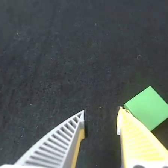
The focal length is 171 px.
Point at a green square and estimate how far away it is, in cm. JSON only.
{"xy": [149, 107], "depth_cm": 16.4}
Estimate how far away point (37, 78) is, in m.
0.187
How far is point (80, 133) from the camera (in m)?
0.114
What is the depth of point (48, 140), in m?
0.095
